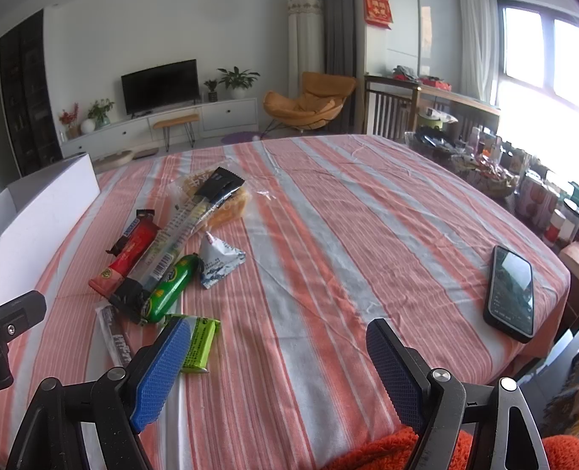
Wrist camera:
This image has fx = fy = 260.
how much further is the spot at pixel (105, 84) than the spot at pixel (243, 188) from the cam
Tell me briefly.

By about 168.9 centimeters.

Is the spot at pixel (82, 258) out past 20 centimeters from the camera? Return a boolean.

true

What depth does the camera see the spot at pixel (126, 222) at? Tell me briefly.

37.4 centimeters or so.

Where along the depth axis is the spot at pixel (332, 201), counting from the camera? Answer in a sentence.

It's about 41.8 centimeters away.

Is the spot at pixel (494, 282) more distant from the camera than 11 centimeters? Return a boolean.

true

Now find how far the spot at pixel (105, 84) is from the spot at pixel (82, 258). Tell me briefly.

Best guess: 301.6 centimeters.

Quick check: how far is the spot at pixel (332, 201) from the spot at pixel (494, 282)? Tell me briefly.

Estimated: 27.5 centimeters.

